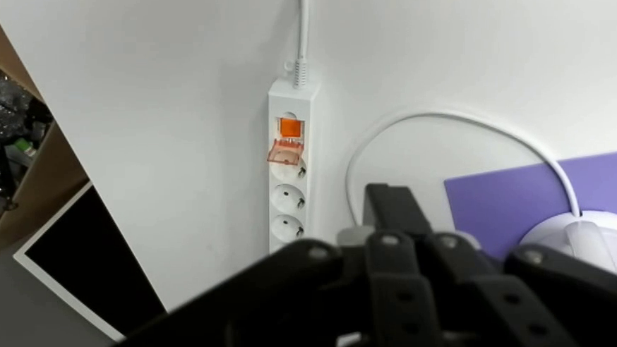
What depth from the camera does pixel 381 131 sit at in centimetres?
55.0

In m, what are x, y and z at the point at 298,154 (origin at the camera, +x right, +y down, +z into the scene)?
(-0.011, -0.020, 0.538)

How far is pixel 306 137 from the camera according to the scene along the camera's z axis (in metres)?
0.53

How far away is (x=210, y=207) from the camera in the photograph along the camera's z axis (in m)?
0.66

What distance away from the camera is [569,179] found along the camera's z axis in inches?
20.87

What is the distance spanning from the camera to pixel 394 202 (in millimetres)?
155

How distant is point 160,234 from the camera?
709mm

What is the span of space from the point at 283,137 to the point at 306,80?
0.06 m

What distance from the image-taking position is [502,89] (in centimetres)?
49.7

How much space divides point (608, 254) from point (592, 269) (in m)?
0.41

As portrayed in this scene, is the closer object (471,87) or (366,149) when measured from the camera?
(471,87)

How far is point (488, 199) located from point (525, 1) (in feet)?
0.69

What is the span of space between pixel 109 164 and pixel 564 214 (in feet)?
1.76

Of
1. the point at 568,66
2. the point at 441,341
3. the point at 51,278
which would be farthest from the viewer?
the point at 51,278

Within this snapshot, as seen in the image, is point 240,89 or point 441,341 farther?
point 240,89

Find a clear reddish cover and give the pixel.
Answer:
(286, 153)

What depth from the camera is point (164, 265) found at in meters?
0.74

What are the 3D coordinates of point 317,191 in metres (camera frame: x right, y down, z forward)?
(0.010, 0.021, 0.611)
